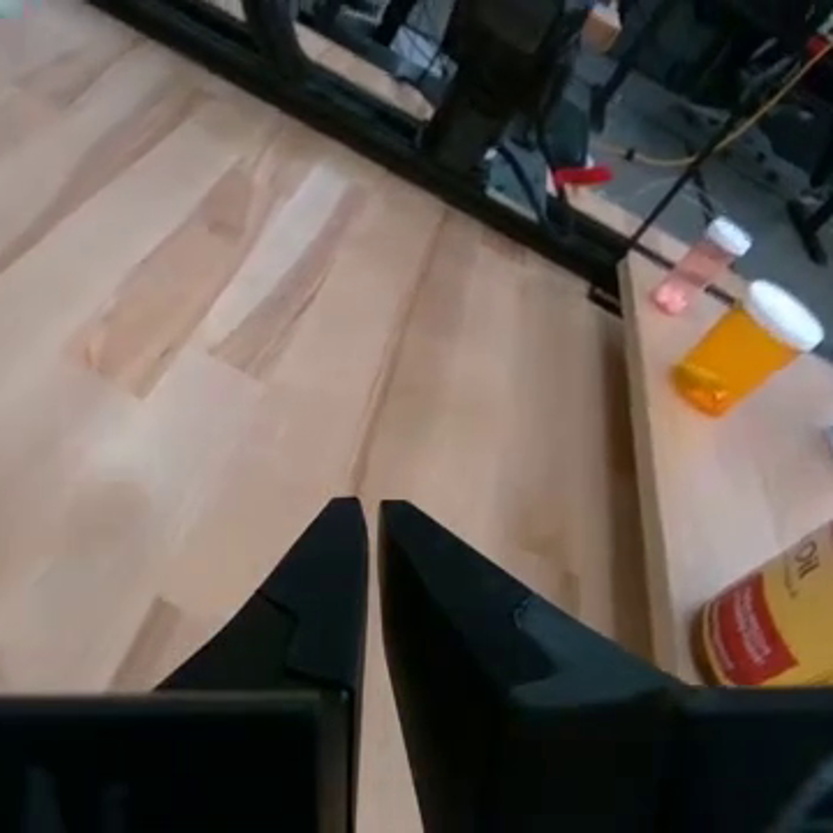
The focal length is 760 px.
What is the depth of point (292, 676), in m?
0.06
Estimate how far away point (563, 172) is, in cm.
61.9
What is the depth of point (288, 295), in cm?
42.1
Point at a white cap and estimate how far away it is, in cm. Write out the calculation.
Pixel: (773, 308)
Opposite edges: (749, 288), (817, 344)
Size in the image = √((817 - 749)² + (344 - 288)²) = 88 px
Physical size ≈ 4.4 cm
Depth = focal length × physical size / size in the image = 760 × 4.4 / 88 = 38.0 cm
